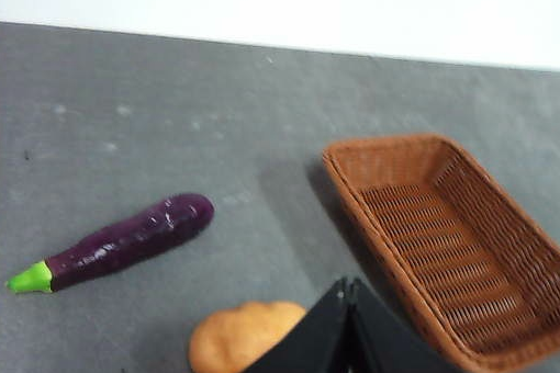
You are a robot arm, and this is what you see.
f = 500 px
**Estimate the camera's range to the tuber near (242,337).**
0.349 m

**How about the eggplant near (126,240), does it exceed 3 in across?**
no

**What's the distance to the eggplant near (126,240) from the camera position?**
0.413 m

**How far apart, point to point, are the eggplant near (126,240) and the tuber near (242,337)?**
0.140 m

